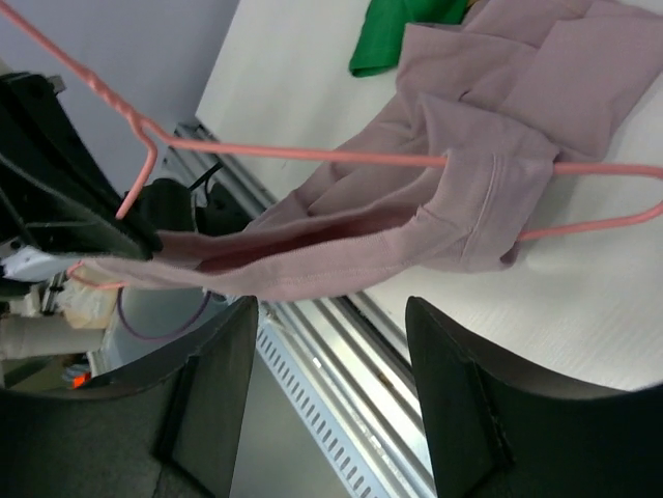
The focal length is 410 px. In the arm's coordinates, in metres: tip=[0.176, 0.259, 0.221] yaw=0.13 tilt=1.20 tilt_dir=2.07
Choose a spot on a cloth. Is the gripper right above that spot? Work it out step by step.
Cloth: pixel (519, 90)
Where the gripper would land: (524, 317)
Offset right in the picture: about 0.014 m
Offset up in the picture: about 0.178 m
Picture right, in the arm's axes = (cos(yaw), sin(yaw)) = (cos(0.13), sin(0.13)) = (0.992, 0.130)
Picture up, in the arm's axes = (-sin(yaw), cos(yaw)) = (-0.130, 0.992)
Move = offset right * picture right + offset up * picture up = 0.014 * (0.992, 0.130) + 0.178 * (-0.130, 0.992) = (-0.009, 0.178) m
Goal = tip + move = (0.176, 0.259) + (-0.009, 0.178) = (0.167, 0.437) m
Distance to move = sqrt((-0.009)^2 + 0.178^2) = 0.178 m
Lined up (within 0.02 m)? 0.178 >= 0.02, so no
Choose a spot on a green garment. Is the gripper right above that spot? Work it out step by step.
Green garment: pixel (376, 54)
Where the gripper would land: (524, 317)
Offset right in the picture: about -0.110 m
Offset up in the picture: about 0.261 m
Picture right, in the arm's axes = (cos(yaw), sin(yaw)) = (cos(0.13), sin(0.13)) = (0.992, 0.130)
Picture up, in the arm's axes = (-sin(yaw), cos(yaw)) = (-0.130, 0.992)
Move = offset right * picture right + offset up * picture up = -0.110 * (0.992, 0.130) + 0.261 * (-0.130, 0.992) = (-0.143, 0.245) m
Goal = tip + move = (0.176, 0.259) + (-0.143, 0.245) = (0.033, 0.504) m
Distance to move = sqrt((-0.143)^2 + 0.245^2) = 0.284 m
Lined up (within 0.02 m)? 0.284 >= 0.02, so no
